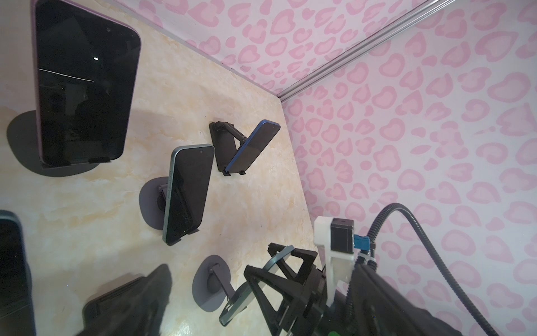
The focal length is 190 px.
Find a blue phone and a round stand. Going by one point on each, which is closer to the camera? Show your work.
Blue phone: at (267, 128), depth ≈ 38.3 cm
Round stand: at (209, 300), depth ≈ 33.9 cm
Comparison: 33.9 < 38.3
Answer: round stand
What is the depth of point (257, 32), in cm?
51.9
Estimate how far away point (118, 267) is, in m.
0.252
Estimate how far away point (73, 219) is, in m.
0.230
